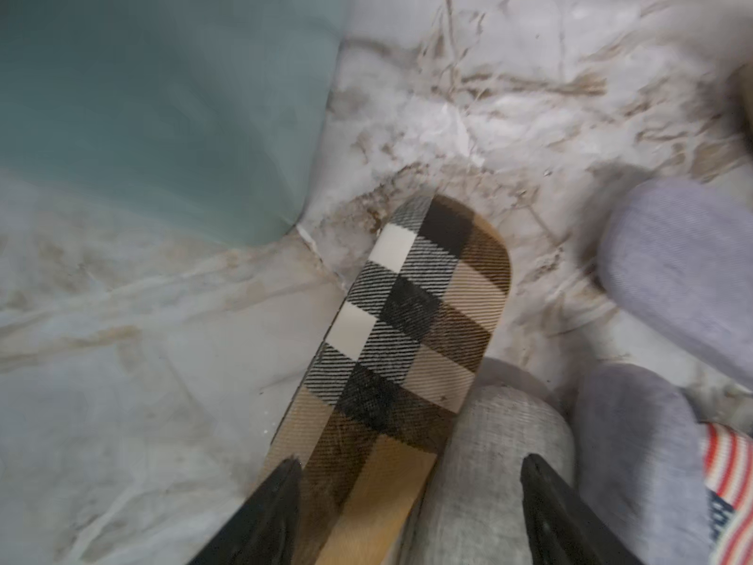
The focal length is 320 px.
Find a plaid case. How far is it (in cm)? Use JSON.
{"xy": [365, 426], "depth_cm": 11.3}
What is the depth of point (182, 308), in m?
0.142
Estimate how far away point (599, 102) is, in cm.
16.7
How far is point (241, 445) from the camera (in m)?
0.142
